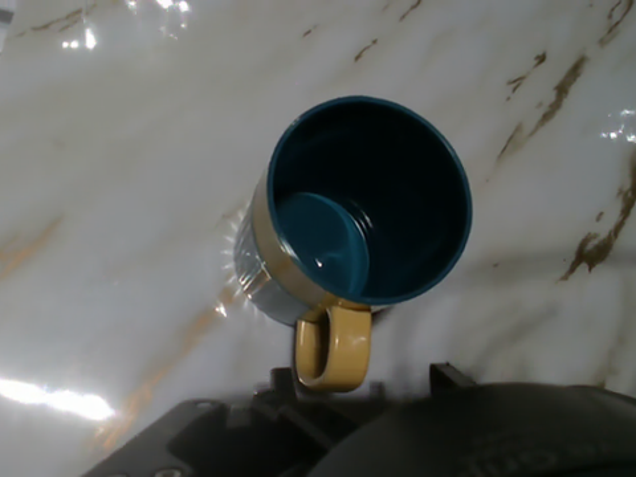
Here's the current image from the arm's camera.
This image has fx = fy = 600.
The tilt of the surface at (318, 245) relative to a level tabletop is 3°.
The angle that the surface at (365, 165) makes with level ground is 87°.
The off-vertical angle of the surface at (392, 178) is 4°.
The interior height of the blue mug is 10.4 centimetres.
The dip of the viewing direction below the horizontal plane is 68°.
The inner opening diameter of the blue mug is 7.8 centimetres.
